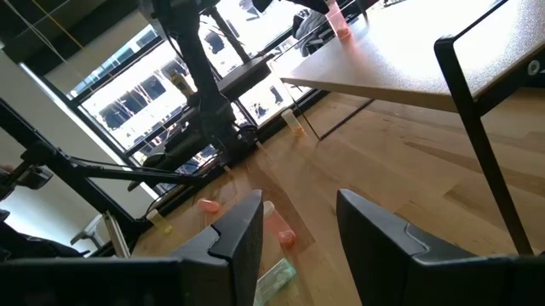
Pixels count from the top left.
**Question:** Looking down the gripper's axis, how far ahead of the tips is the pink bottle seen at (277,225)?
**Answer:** Roughly 249 mm ahead of the tips.

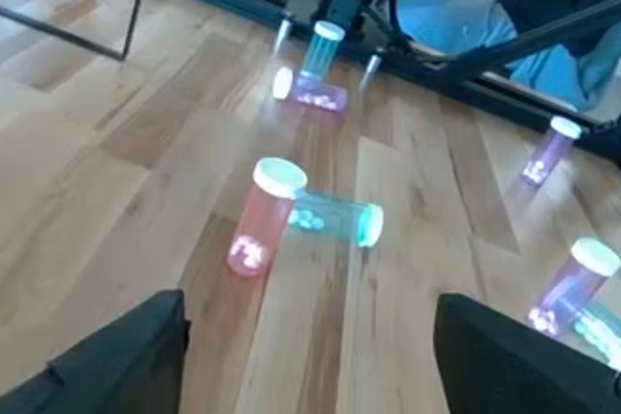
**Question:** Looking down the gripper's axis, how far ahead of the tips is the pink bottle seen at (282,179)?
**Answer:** Roughly 194 mm ahead of the tips.

